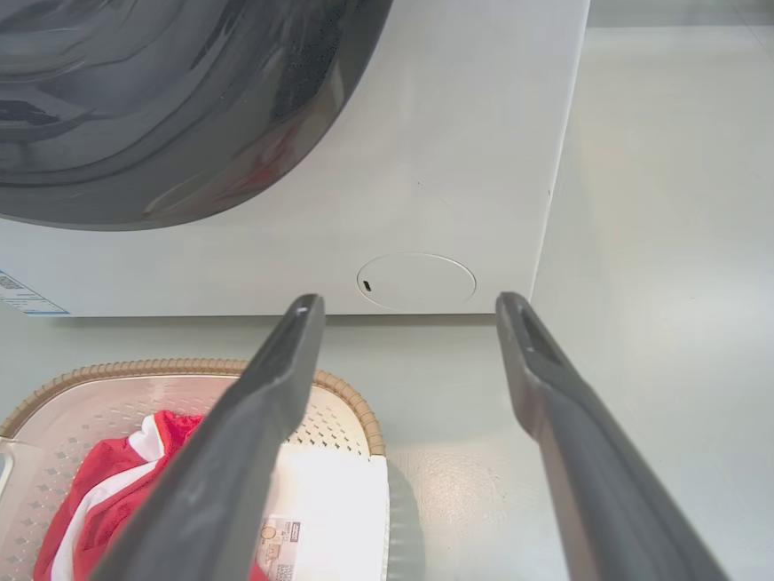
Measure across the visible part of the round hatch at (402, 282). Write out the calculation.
Real size ≈ 11.8 cm
Opposite edges: (357, 282), (476, 282)
Size in the image = 476 - 357 = 119 px
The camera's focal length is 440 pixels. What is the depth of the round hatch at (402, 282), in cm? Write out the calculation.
Distance from the camera = focal length · real size / size in the image = 440 · 11.8 / 119 = 43.6 cm
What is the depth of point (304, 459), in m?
0.420
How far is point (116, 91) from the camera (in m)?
0.256
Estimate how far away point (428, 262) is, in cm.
41.1
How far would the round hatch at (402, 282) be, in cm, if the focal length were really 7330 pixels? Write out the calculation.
Distance from the camera = focal length · real size / size in the image = 7330 · 11.8 / 119 = 726.8 cm
